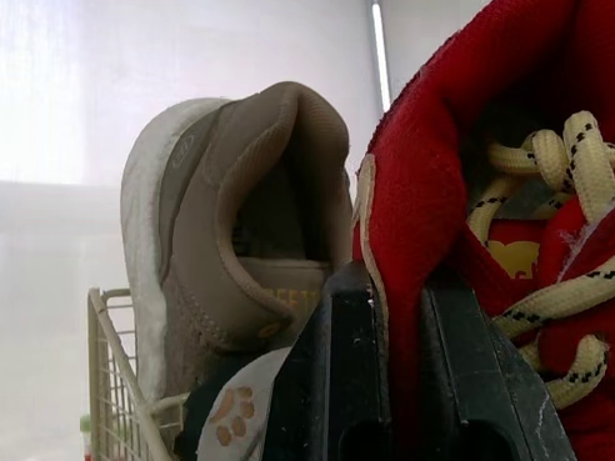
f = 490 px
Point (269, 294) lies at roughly 18 cm from the camera.
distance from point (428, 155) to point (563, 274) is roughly 3 cm
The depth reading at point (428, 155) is 8 cm.
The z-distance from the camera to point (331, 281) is 8 cm.
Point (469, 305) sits 7 cm from the camera.
